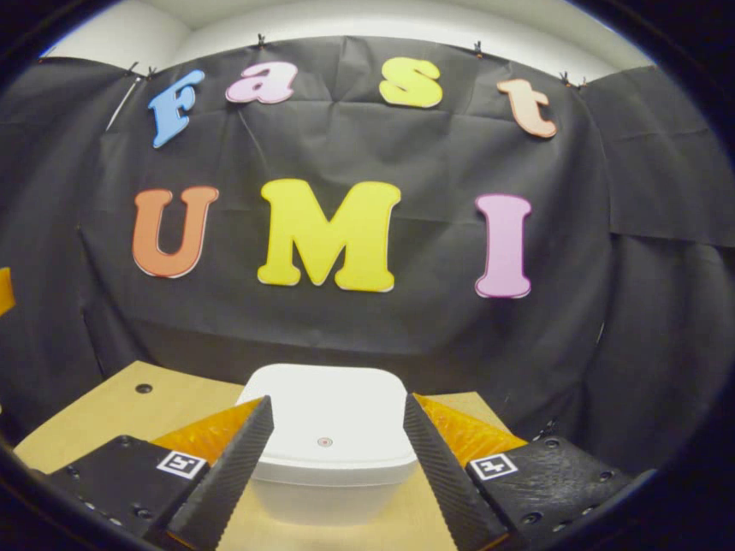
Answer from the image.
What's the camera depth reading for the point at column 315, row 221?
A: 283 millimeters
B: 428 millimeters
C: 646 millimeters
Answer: C
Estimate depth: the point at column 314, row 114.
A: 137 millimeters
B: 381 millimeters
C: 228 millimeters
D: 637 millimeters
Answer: D
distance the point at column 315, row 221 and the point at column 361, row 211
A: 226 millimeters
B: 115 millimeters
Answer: B
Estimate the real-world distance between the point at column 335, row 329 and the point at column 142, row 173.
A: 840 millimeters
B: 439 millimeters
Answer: A
